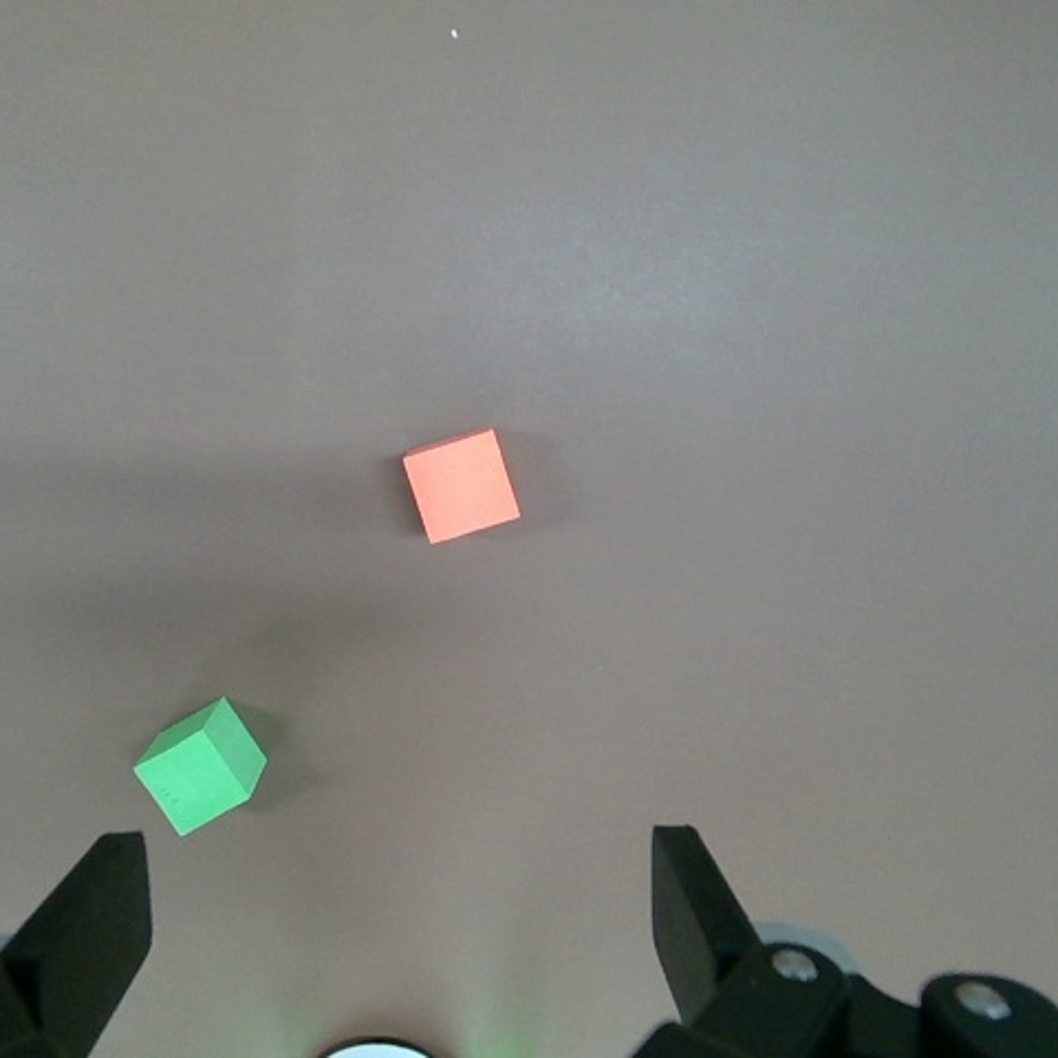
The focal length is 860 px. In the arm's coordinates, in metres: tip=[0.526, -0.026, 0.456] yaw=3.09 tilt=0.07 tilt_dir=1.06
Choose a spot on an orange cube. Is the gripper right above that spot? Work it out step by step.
Orange cube: at (459, 479)
Where the gripper would land: (453, 512)
Gap right in the image ≈ 0.004 m
Gap up in the image ≈ 0.021 m
Image right, in the arm's axes = (cos(yaw), sin(yaw)) = (cos(3.09), sin(3.09)) = (-0.999, 0.052)
Image up, in the arm's axes = (-sin(yaw), cos(yaw)) = (-0.052, -0.999)
Move = gap right · image right + gap up · image up = 0.004 · (-0.999, 0.052) + 0.021 · (-0.052, -0.999) = (-0.005, -0.021) m
Target = tip + move = (0.526, -0.026) + (-0.005, -0.021) = (0.521, -0.047) m
Distance to move = √((-0.005)² + (-0.021)²) = 0.022 m
Lined up (within 0.02 m)? 0.022 ≥ 0.02, so no
